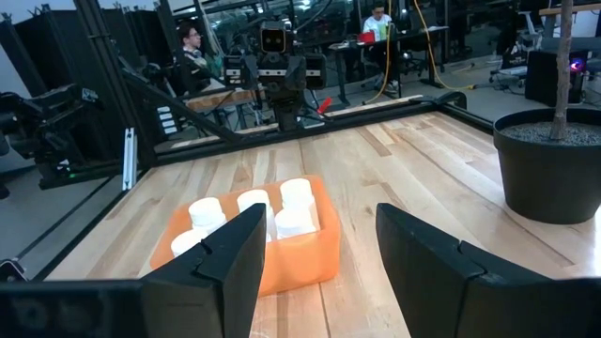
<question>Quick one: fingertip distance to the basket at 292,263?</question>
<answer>7.5 inches</answer>
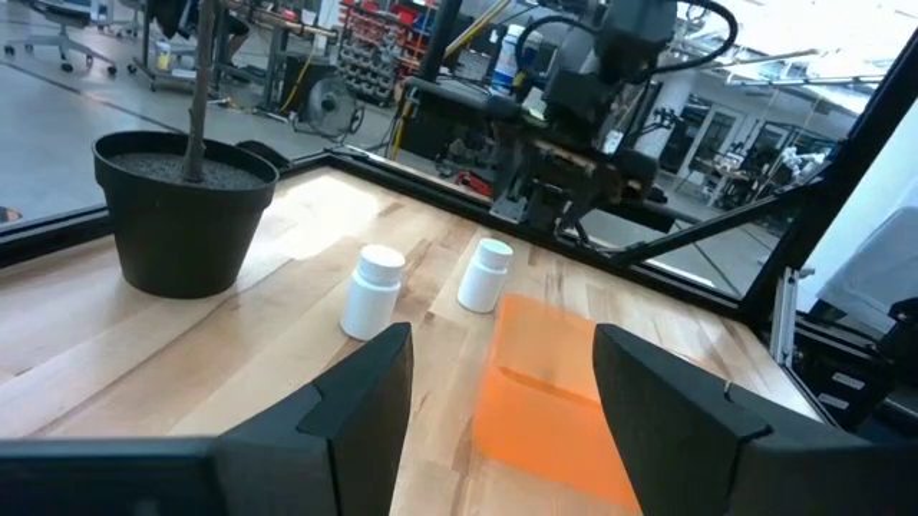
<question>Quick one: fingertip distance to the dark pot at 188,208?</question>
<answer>11.5 inches</answer>
